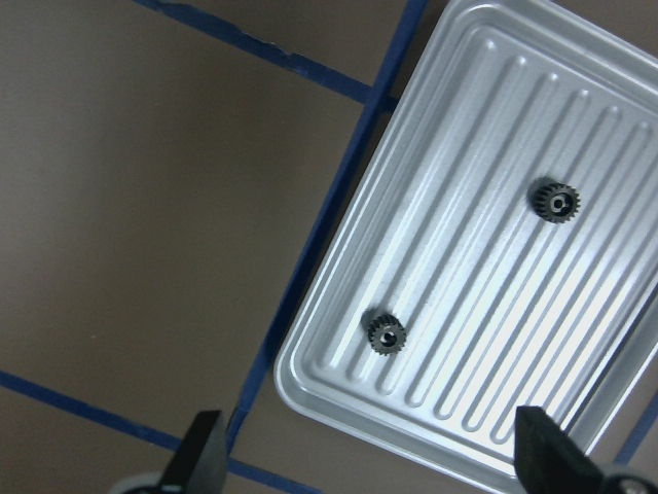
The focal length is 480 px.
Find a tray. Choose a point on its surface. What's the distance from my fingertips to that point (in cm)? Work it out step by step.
Where the fingertips would meet: pixel (366, 419), depth: about 16.0 cm
Tray: pixel (524, 309), depth: about 28.4 cm
Ahead = object depth - fingertip depth = 28.4 - 16.0 = 12.4 cm
Right of the fingertips: about 10.3 cm
Down from the fingertips: about -2.1 cm
Total distance = sqrt(ahead^2 + right^2 + down^2) = sqrt(12.4^2 + 10.3^2 + (-2.1)^2) = 16.3 cm
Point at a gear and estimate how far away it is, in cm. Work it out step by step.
Position in the image: (387, 334)
Edges: (377, 316), (395, 352)
Size in pixels = sqrt((395 - 377)^2 + (352 - 316)^2) = 40 px
Real size: about 2.3 cm
Distance from the camera = focal length * real size / size in pixels = 480 * 2.3 / 40 = 27.6 cm
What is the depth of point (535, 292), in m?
0.282
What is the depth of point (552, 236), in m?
0.275
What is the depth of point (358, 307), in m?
0.284
